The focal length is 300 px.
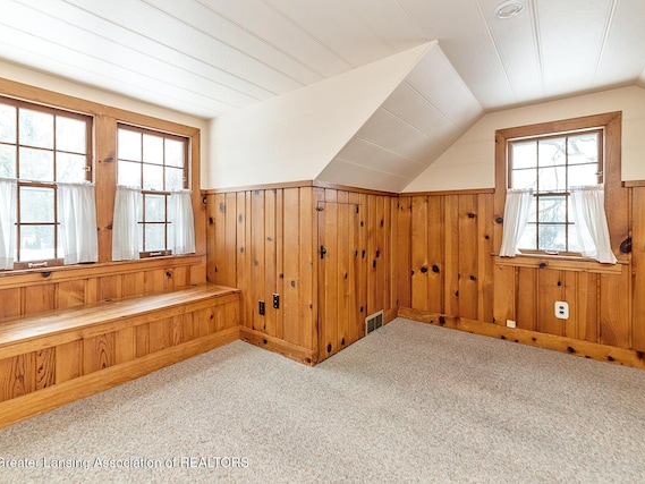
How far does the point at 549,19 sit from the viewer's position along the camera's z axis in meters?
1.69

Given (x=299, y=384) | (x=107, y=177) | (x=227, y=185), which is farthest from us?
(x=227, y=185)

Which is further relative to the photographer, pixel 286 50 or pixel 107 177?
pixel 107 177

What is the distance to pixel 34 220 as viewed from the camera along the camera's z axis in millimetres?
2329

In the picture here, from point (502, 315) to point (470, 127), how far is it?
1.99 metres

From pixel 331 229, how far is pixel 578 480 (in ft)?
6.86

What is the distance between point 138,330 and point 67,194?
4.01 feet

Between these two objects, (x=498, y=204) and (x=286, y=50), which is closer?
(x=286, y=50)

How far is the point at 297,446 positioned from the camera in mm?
1607

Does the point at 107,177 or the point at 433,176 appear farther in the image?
the point at 433,176

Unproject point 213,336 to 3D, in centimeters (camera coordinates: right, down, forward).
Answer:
(-103, 89, 286)

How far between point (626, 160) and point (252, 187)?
3.22m

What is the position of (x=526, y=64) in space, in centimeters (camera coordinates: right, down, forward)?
(146, -127, 217)

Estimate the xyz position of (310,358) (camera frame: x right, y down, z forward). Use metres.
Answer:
(-0.10, 0.97, 2.52)

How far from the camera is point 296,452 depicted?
1.56m

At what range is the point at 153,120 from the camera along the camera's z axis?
2914 mm

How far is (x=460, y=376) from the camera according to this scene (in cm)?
233

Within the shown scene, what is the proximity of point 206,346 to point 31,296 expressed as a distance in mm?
1350

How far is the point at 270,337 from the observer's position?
283 cm

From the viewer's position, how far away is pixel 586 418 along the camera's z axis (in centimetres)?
183

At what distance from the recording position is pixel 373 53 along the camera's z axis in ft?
6.75

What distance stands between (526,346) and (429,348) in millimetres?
955

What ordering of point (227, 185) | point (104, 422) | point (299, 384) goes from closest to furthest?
point (104, 422) → point (299, 384) → point (227, 185)
